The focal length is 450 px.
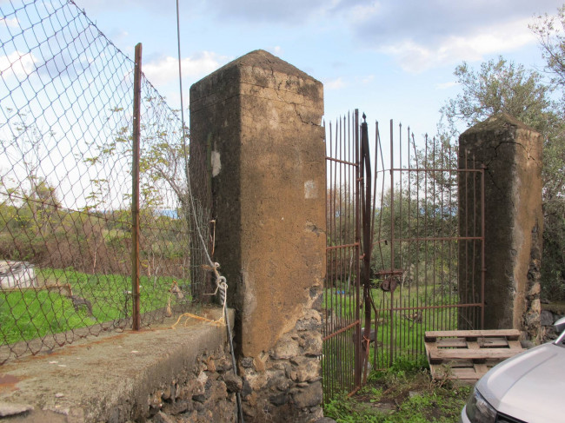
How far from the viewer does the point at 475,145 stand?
18.7 feet

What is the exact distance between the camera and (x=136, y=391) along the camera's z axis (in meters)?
2.06

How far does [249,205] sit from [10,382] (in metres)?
1.88

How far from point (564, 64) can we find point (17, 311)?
1031 cm

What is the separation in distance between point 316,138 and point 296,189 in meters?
0.51

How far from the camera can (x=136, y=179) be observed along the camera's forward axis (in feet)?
8.83

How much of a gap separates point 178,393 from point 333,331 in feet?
7.48

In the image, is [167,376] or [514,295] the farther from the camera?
[514,295]

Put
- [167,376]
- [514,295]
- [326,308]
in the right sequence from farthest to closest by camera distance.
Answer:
[514,295]
[326,308]
[167,376]

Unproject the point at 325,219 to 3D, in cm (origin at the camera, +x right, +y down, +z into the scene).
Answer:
(38, 7, 391)

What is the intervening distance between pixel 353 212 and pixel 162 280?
266cm

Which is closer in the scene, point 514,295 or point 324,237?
point 324,237

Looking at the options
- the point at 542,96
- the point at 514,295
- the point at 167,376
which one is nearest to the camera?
the point at 167,376

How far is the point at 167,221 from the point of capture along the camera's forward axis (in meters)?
3.08

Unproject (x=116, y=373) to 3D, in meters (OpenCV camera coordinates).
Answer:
(-0.75, 0.73, 2.02)

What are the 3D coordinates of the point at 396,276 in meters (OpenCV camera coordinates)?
(1.45, 0.83, 5.67)

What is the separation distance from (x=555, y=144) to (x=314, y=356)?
22.2 ft

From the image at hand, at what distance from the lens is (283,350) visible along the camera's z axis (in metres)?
3.53

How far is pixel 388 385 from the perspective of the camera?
198 inches

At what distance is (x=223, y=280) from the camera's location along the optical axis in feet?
10.9

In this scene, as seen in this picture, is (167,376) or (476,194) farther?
(476,194)

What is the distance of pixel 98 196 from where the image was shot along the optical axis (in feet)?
7.98

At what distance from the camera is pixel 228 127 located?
337 centimetres
